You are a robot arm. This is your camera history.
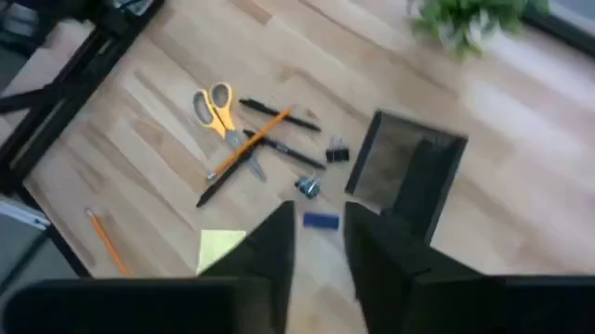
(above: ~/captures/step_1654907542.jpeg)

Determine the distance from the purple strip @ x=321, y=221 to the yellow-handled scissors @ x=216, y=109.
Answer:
9.8 in
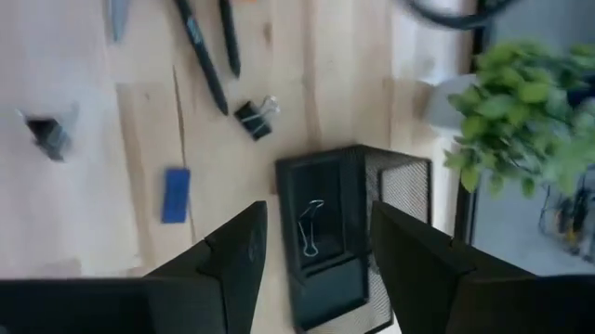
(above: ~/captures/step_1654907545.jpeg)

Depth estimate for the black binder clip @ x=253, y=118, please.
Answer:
10.8 in
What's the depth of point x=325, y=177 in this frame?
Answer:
12.5 in
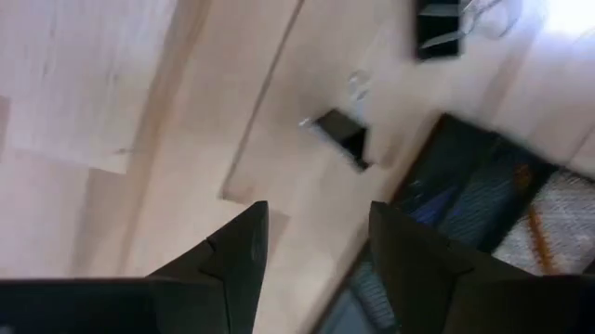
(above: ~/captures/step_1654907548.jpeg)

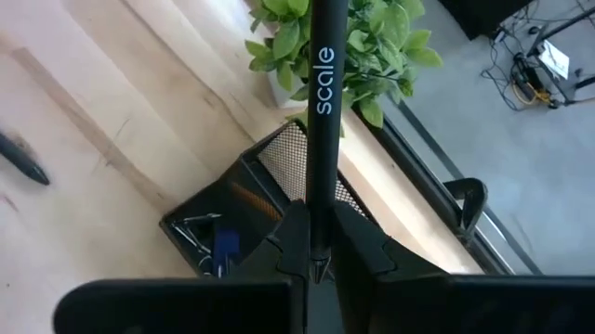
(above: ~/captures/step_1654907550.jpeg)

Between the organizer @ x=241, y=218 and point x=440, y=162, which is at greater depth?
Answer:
point x=440, y=162
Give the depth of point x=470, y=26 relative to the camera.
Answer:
84.6 in
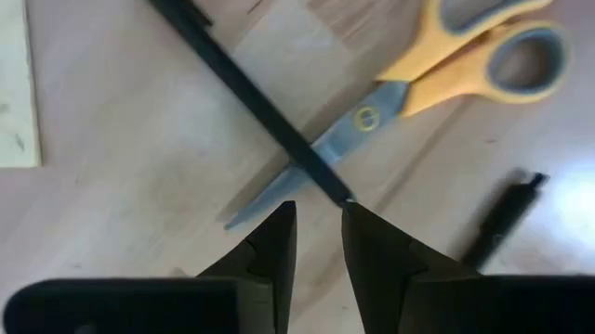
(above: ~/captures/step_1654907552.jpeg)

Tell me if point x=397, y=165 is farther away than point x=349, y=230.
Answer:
yes
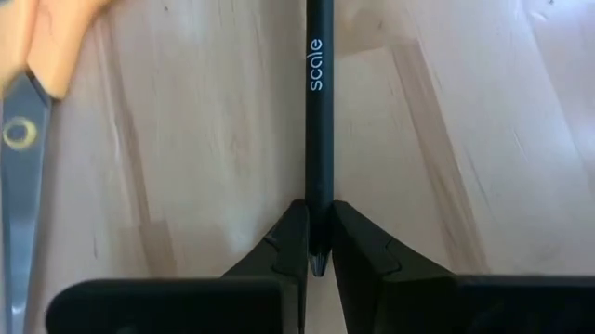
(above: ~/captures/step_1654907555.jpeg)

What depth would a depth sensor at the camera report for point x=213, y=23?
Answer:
4.4 in
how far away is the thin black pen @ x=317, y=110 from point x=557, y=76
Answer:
3.4 in
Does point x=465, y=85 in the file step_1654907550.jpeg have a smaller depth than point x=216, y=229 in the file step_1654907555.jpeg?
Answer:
no
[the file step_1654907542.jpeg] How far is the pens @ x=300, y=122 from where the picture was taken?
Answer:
18.2 in
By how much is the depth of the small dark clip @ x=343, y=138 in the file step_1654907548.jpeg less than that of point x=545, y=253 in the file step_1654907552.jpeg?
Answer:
1.7 in
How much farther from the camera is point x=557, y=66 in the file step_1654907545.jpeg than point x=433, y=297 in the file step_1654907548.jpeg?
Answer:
7.5 in
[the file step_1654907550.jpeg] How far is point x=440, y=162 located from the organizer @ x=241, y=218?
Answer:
67.3 in
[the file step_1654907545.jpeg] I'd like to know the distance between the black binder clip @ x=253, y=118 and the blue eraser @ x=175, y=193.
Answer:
3.8 in
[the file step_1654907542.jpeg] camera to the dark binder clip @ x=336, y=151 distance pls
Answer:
17.2 in
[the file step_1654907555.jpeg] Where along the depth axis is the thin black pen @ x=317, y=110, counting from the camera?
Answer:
4.0 in
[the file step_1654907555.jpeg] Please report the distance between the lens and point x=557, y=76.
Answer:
4.1 in
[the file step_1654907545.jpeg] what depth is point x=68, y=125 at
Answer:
8.7 in
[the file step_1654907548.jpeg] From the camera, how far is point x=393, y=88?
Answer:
6.1 in
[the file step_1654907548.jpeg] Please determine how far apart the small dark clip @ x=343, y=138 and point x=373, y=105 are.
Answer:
1.6 in
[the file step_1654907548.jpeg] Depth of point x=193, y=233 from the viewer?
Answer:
6.2 in
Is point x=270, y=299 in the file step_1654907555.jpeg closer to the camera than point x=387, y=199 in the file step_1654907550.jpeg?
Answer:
yes
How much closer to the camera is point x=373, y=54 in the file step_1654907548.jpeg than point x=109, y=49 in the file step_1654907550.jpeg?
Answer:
4.7 in
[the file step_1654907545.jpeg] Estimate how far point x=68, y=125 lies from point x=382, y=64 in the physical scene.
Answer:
11.7 in
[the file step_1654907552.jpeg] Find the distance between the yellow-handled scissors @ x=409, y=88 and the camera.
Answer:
5.5 in
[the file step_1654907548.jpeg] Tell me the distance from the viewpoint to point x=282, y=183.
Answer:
6.3 in
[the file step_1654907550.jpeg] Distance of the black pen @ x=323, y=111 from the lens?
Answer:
3.4 in
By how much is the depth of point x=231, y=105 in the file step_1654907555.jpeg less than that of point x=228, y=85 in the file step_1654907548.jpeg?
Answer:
1.0 in
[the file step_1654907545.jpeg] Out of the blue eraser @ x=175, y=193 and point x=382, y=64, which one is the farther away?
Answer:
point x=382, y=64
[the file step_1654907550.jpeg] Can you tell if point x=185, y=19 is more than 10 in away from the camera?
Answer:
yes
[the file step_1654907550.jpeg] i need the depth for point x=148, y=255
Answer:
9.2 in
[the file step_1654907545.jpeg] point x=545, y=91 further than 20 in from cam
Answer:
no
